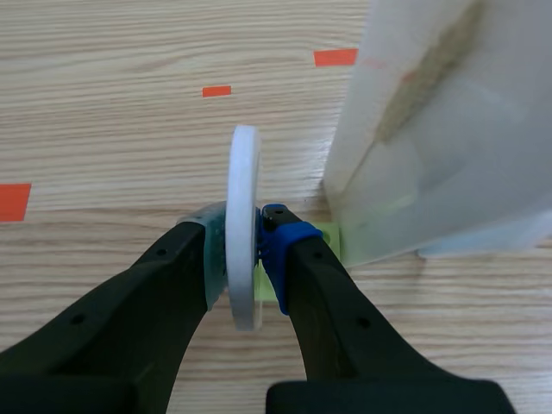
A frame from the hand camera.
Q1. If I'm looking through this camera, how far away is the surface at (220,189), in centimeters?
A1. 17.2

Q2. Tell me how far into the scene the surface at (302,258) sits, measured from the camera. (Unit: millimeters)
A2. 87

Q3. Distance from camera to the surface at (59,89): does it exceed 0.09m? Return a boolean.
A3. true

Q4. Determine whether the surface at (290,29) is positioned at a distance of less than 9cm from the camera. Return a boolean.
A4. false

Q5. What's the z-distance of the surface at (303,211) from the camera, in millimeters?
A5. 169

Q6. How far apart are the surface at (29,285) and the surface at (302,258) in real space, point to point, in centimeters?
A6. 15.1

